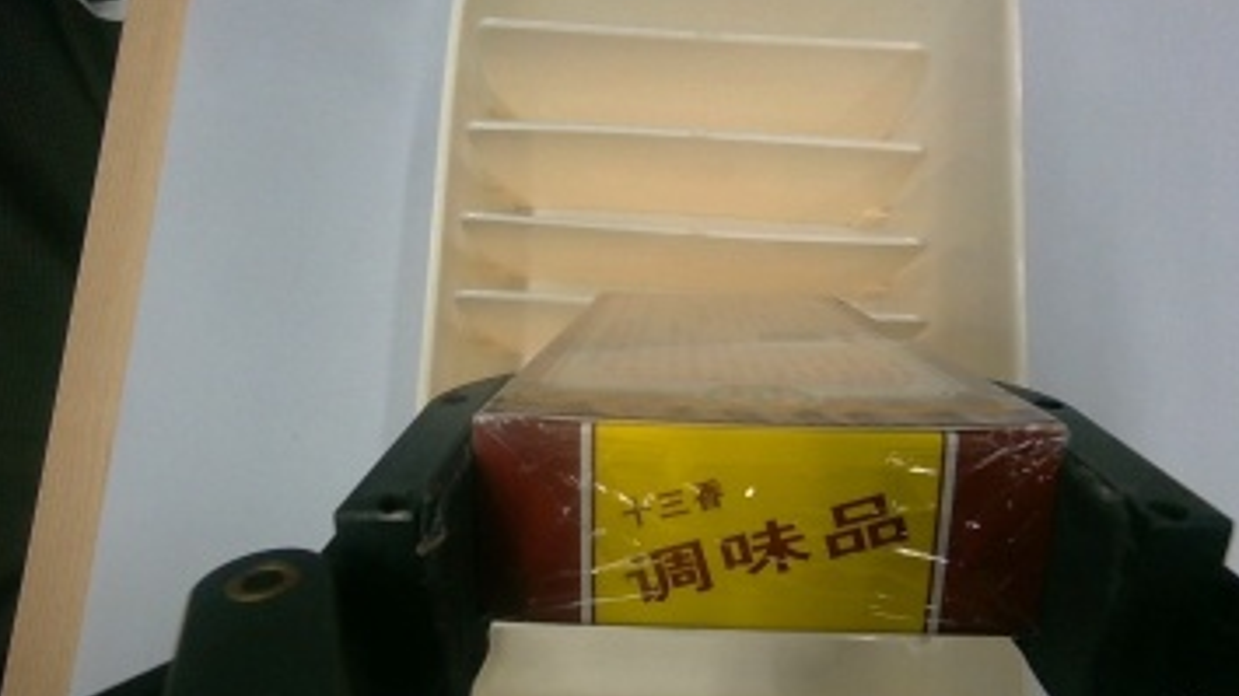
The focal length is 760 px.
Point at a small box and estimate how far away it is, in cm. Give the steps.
Position in the image: (754, 473)
Opposite edges: (477, 453), (1054, 470)
Span in the image = sqrt((1054 - 477)^2 + (470 - 453)^2) = 577 px
Physical span ≈ 5.8 cm
Depth = focal length * physical span / span in the image = 760 * 5.8 / 577 = 7.6 cm
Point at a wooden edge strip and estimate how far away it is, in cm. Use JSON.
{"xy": [131, 155], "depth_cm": 26.6}
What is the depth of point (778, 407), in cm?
8.1
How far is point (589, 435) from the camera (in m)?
0.075
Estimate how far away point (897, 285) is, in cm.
20.4
